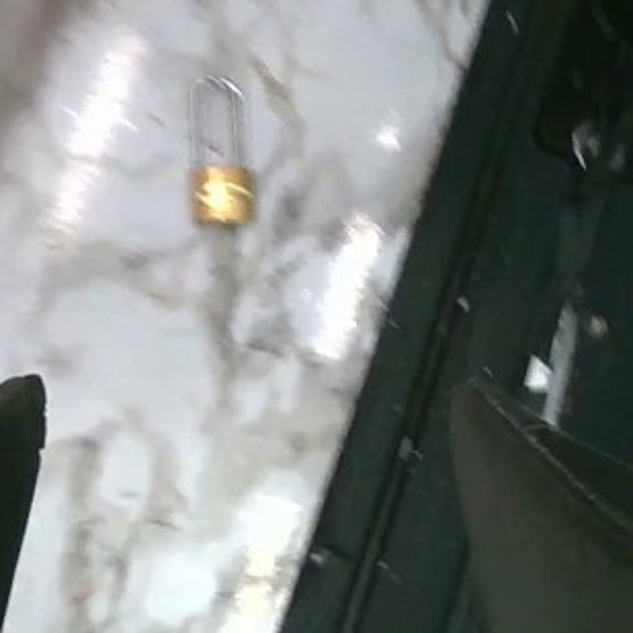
the padlock range from camera - 38.5 centimetres
the padlock physical width - 2.6 centimetres
